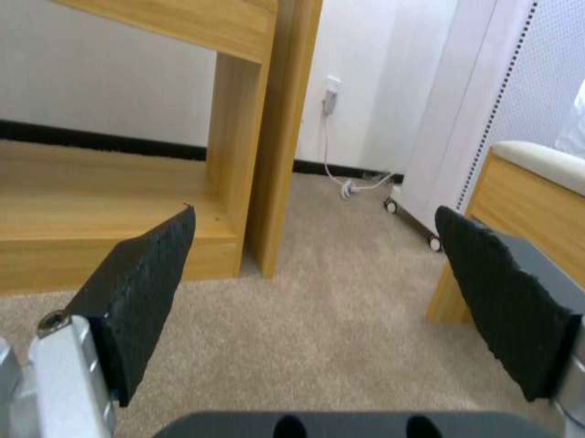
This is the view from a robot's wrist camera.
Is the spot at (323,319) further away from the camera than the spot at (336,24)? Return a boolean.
False
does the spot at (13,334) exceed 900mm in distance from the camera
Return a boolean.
False
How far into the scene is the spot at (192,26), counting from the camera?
498mm
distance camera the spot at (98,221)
595mm
